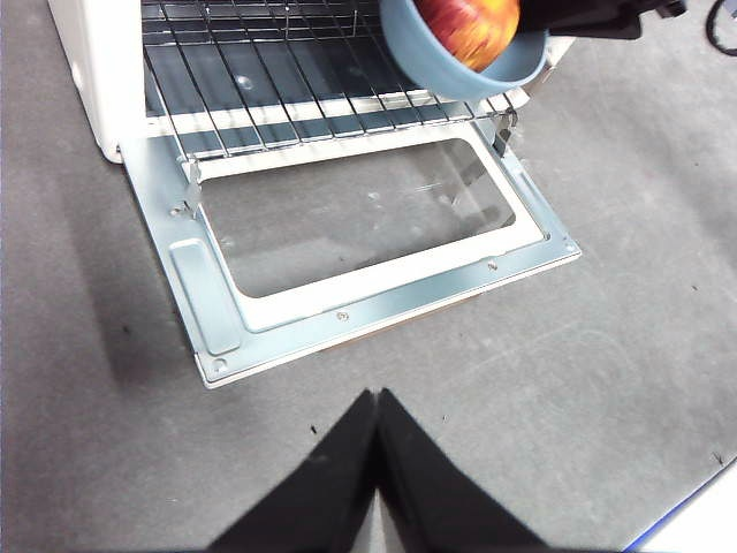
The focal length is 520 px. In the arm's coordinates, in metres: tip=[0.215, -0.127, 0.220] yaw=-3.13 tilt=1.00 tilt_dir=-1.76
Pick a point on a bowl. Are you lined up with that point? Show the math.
Bowl: pixel (423, 58)
Spot straight below the gripper: (270, 541)
Gap right in the image ≈ 0.051 m
Gap up in the image ≈ 0.262 m
Image right, in the arm's axes = (cos(yaw), sin(yaw)) = (cos(-3.13), sin(-3.13)) = (-1.000, -0.012)
Image up, in the arm's axes = (-sin(yaw), cos(yaw)) = (0.012, -1.000)
Move = gap right × image right + gap up × image up = 0.051 × (-1.000, -0.012) + 0.262 × (0.012, -1.000) = (-0.048, -0.263) m
Goal = tip + move = (0.215, -0.127) + (-0.048, -0.263) = (0.167, -0.390) m
Length of the move = √((-0.048)² + (-0.263)²) = 0.267 m
Lined up (within 0.02 m)? 0.267 ≥ 0.02, so no
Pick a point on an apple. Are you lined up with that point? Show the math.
Apple: pixel (475, 29)
Spot straight below the gripper: (270, 541)
Gap right in the image ≈ 0.079 m
Gap up in the image ≈ 0.275 m
Image right, in the arm's axes = (cos(yaw), sin(yaw)) = (cos(-3.13), sin(-3.13)) = (-1.000, -0.012)
Image up, in the arm's axes = (-sin(yaw), cos(yaw)) = (0.012, -1.000)
Move = gap right × image right + gap up × image up = 0.079 × (-1.000, -0.012) + 0.275 × (0.012, -1.000) = (-0.076, -0.276) m
Goal = tip + move = (0.215, -0.127) + (-0.076, -0.276) = (0.139, -0.403) m
Length of the move = √((-0.076)² + (-0.276)²) = 0.286 m
Lined up (within 0.02 m)? 0.286 ≥ 0.02, so no
